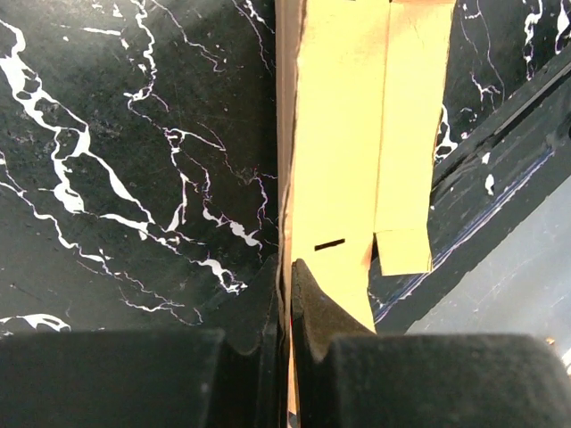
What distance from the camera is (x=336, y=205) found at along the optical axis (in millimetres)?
291

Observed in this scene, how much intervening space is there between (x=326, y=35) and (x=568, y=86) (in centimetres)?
29.6

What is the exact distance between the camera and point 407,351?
0.106ft

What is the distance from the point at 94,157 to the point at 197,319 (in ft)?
0.479

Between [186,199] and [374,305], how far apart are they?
22.8 centimetres

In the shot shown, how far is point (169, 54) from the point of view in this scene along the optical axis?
0.224 metres

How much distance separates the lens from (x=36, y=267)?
23.9cm

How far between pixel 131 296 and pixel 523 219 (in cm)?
42.1

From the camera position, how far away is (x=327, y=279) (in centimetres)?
31.3

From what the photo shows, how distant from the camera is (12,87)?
0.200m

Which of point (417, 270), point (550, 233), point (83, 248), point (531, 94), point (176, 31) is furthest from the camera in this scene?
point (550, 233)

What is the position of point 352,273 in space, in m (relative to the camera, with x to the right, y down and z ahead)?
(0.057, 0.050, 0.322)

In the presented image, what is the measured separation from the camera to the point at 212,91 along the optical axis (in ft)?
0.794

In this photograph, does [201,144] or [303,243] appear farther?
[303,243]

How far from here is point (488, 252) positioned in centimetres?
43.5

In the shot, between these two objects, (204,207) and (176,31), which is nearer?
(176,31)

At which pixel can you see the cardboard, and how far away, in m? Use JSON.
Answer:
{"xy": [341, 160], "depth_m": 0.280}

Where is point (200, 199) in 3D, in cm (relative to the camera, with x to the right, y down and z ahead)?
(-5.8, -1.0, 26.6)
